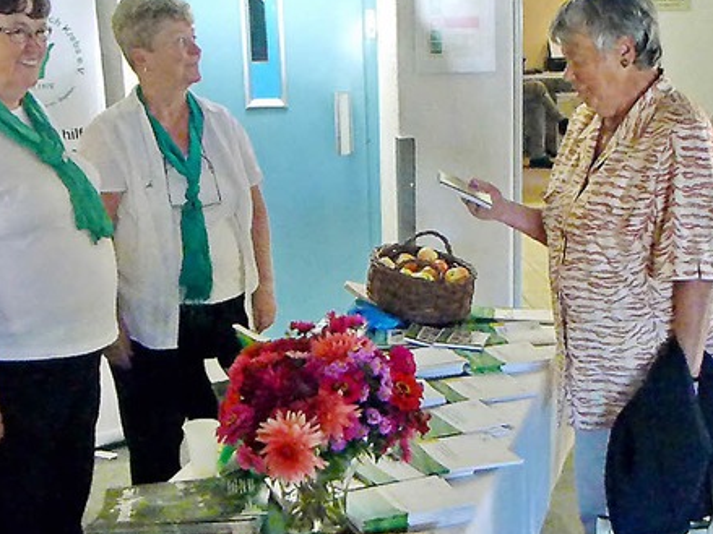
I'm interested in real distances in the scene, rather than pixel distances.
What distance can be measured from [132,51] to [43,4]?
0.35 meters

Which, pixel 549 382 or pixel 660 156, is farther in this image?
pixel 549 382

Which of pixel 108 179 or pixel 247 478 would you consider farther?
pixel 108 179

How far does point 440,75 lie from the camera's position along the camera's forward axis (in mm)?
3227

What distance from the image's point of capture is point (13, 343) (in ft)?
6.06

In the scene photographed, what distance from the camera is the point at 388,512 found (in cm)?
139

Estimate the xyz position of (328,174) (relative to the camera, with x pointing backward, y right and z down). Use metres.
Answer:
(-3.86, -0.11, -0.36)

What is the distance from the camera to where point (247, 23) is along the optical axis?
3.73m

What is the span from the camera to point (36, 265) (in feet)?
6.01

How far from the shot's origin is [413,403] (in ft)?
4.42

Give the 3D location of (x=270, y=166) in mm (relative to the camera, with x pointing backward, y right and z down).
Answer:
(-3848, -329, -384)

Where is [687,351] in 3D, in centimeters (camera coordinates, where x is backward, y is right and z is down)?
(-179, 60, 15)

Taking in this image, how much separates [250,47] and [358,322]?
246cm

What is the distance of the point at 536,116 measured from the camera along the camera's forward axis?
314 inches

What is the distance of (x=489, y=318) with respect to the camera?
7.73 ft

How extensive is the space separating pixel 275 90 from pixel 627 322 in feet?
7.42

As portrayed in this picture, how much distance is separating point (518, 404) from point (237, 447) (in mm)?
735

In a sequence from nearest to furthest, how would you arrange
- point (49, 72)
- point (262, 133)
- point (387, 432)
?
point (387, 432) < point (49, 72) < point (262, 133)

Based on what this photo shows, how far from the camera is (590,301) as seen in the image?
1843 mm

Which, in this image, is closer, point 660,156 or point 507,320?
point 660,156

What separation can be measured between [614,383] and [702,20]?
288 cm

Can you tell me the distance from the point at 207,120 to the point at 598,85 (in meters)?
0.93

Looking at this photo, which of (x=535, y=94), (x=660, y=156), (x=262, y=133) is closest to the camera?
(x=660, y=156)
